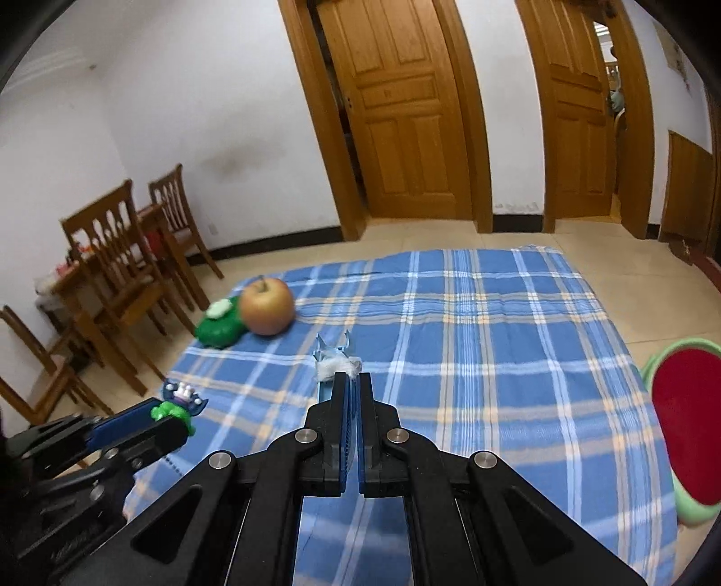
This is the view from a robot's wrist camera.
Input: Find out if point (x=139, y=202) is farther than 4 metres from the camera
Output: no
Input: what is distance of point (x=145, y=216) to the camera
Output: 1.07 metres
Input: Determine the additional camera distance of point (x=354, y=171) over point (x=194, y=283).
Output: 0.41 metres
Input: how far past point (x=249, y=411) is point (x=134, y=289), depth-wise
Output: 0.78 metres
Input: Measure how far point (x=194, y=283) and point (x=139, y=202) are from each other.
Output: 1.48 metres
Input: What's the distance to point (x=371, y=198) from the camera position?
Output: 1.95 metres
